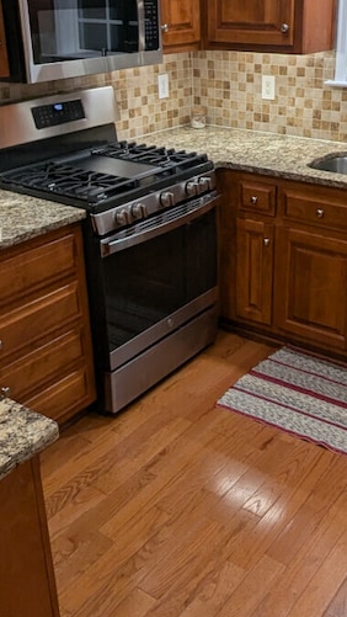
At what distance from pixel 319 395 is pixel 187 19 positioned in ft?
6.15

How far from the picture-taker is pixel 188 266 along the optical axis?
9.90 ft

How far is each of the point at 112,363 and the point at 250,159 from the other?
114 centimetres

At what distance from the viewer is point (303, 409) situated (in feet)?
9.26

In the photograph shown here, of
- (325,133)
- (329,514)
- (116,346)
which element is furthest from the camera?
(325,133)

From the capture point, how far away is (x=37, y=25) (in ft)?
7.81

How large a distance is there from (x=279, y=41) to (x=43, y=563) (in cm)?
246

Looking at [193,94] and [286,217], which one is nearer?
[286,217]

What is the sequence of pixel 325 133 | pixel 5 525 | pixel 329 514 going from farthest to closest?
pixel 325 133 > pixel 329 514 > pixel 5 525

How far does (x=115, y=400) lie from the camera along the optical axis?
2787 millimetres

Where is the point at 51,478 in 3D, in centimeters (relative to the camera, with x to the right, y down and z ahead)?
(-43, 60, 252)

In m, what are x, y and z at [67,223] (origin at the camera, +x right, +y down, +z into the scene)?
(-0.37, -0.31, 2.37)

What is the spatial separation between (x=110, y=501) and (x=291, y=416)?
32.6 inches

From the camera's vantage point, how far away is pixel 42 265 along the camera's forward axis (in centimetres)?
236

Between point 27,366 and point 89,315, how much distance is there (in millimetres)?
321

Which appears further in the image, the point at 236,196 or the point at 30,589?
the point at 236,196

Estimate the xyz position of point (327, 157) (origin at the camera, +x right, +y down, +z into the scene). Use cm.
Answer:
(74, -73, 309)

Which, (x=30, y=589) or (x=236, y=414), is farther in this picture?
(x=236, y=414)

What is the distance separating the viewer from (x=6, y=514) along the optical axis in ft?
4.09

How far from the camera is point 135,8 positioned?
8.81ft

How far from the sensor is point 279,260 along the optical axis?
3.08 metres

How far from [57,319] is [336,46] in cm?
194

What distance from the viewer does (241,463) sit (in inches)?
101
